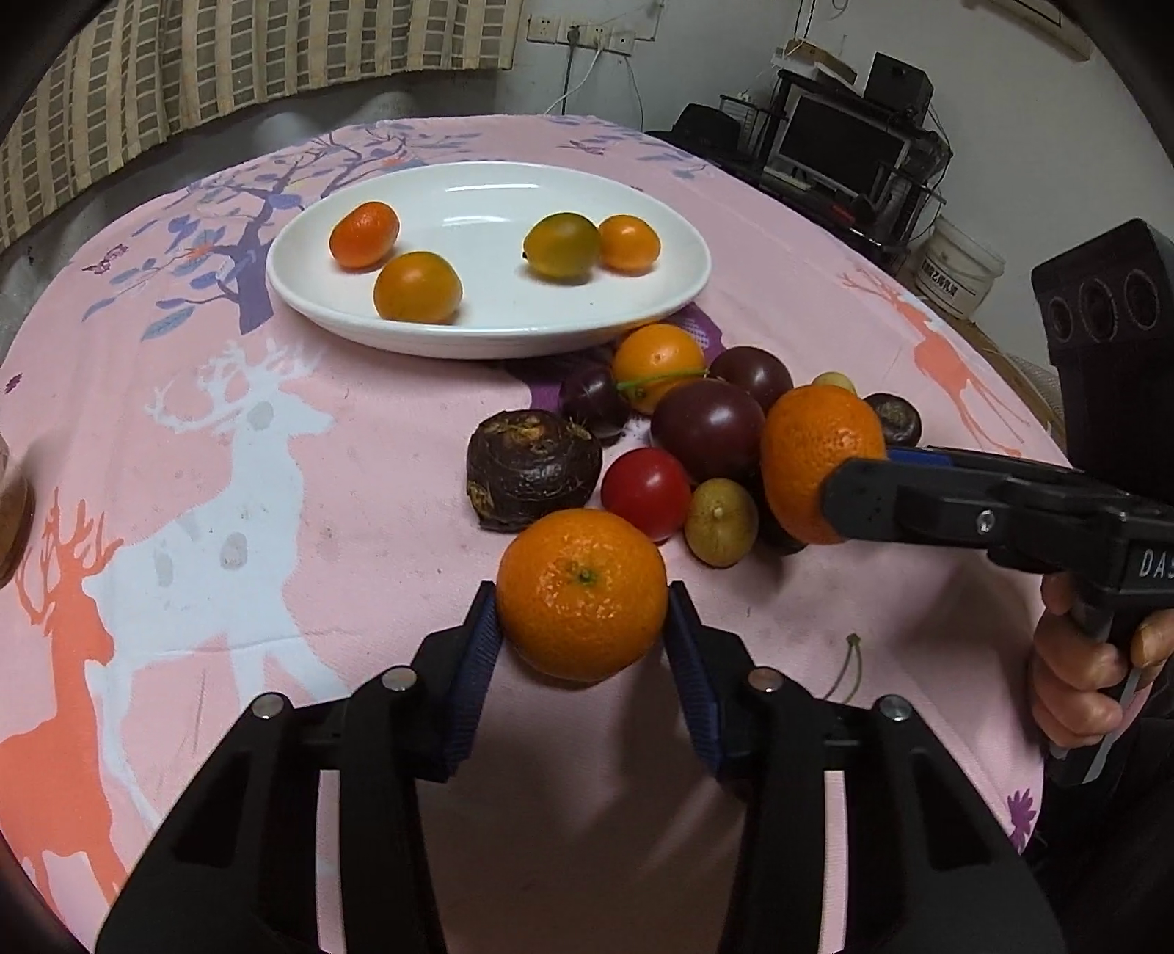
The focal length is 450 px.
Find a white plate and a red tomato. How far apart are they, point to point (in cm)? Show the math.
White plate: pixel (470, 213), depth ≈ 27.8 cm
Red tomato: pixel (646, 488), depth ≈ 13.2 cm
Difference in the image plane ≈ 22.0 cm
Depth difference = 27.8 - 13.2 = 14.6 cm
Distance = √(difference in the image plane² + depth difference²) = √(22.0² + 14.6²) = 26.4 cm
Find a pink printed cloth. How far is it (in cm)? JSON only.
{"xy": [254, 514], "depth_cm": 12.9}
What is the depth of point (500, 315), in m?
0.204
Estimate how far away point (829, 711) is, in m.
0.068
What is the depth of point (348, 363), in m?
0.179
